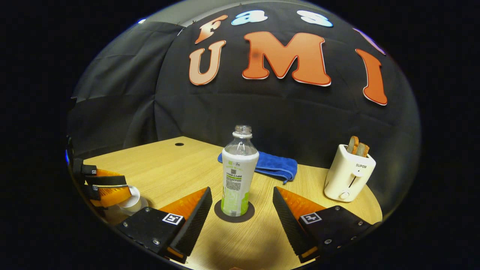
Before I do anything, I need to know how wide the bottle is. Report lengths in m. Number only. -> 0.04
Let me know the depth of the blue towel. Report lengths in m. Number only. -> 0.37
Which has the lower depth value, the bottle or the coaster located at (234, 219)? -> bottle
